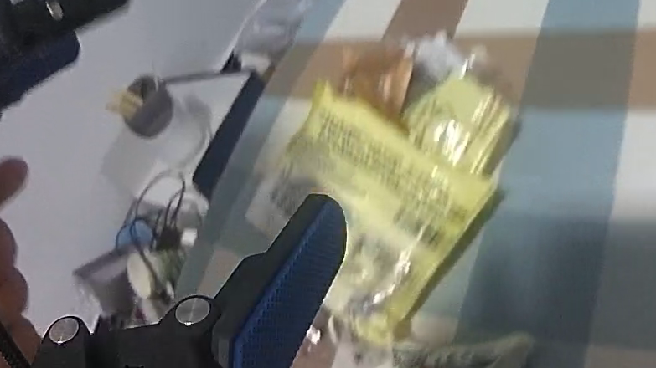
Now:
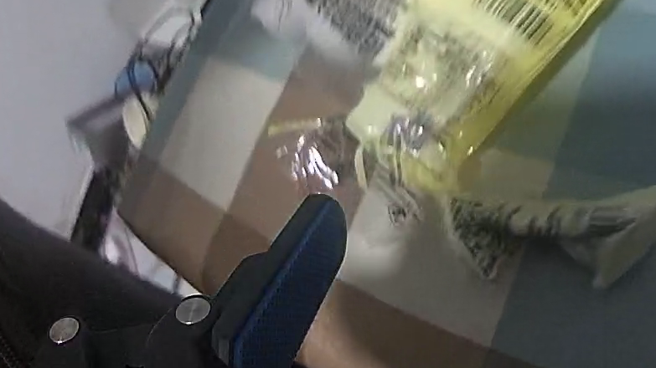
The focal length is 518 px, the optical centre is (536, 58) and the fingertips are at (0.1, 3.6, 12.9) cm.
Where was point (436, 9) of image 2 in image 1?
[370, 225]
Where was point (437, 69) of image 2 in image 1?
[374, 266]
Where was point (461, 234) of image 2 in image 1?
out of view
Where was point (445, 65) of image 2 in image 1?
[379, 263]
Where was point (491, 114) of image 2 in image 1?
[411, 293]
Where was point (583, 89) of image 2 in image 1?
[473, 271]
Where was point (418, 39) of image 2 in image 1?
[361, 246]
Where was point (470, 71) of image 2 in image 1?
[395, 267]
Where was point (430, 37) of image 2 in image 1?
[368, 244]
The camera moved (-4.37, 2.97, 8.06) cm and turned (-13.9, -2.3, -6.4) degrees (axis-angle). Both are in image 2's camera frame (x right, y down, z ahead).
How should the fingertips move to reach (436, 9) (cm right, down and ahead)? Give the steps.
In image 1: (370, 225)
Lens distortion: too large to triangulate
Depth: about 16.4 cm
Right of the camera = (x - centre x) * depth / focal length = (436 - 536) * 16.4 / 518 = -3.2 cm
Down from the camera = (y - centre y) * depth / focal length = (9 - 58) * 16.4 / 518 = -1.6 cm
From the fingertips = (right, down, depth) - fingertips = (-3.2, -1.6, 16.4) - (0.1, 3.6, 12.9) = (-3.3, -5.2, 3.5) cm
Would the fingertips close on that exact spot? no
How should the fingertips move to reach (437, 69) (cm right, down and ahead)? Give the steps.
In image 1: (374, 266)
Lens distortion: too large to triangulate
Depth: about 15.7 cm
Right of the camera = (x - centre x) * depth / focal length = (437 - 536) * 15.7 / 518 = -3.0 cm
Down from the camera = (y - centre y) * depth / focal length = (69 - 58) * 15.7 / 518 = 0.3 cm
From the fingertips = (right, down, depth) - fingertips = (-3.0, 0.3, 15.7) - (0.1, 3.6, 12.9) = (-3.1, -3.3, 2.8) cm
Would the fingertips close on that exact spot? no
